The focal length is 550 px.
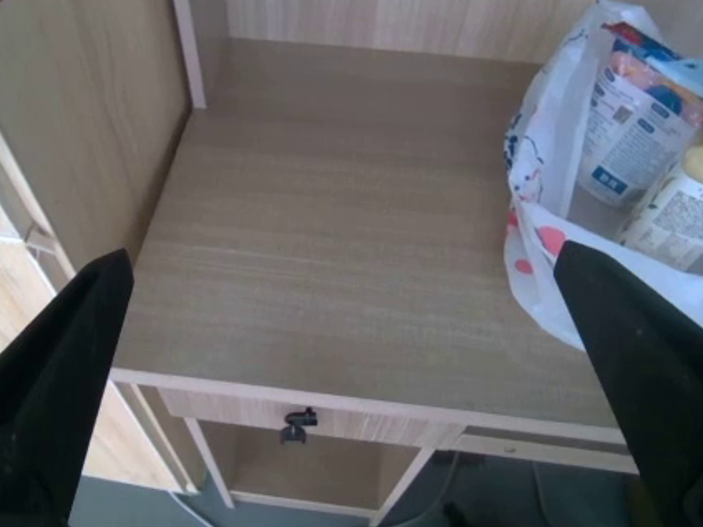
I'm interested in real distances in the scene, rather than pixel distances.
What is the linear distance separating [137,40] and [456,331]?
1.204 ft

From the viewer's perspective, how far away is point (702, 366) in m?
0.095

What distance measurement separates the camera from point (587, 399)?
45.0 cm

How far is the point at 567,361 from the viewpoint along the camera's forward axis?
468 mm

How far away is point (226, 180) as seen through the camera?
1.793 ft

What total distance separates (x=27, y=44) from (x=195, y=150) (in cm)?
25.3

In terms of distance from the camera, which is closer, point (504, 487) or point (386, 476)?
point (386, 476)

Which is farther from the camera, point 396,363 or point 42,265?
point 396,363

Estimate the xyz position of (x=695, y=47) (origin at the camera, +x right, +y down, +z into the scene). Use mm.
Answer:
(389, -245, 684)

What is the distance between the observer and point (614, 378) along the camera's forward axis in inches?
4.40

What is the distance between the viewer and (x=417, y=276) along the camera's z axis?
503 millimetres

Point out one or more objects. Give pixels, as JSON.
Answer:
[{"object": "bag", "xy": [554, 243]}]

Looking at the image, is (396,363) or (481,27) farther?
(481,27)

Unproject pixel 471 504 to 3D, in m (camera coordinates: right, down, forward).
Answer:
(0.226, 0.460, 1.061)

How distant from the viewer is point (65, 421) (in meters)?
0.088

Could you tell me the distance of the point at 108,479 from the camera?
0.955 metres

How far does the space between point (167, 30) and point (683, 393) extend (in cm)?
54.0

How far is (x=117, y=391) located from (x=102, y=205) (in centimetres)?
22.2
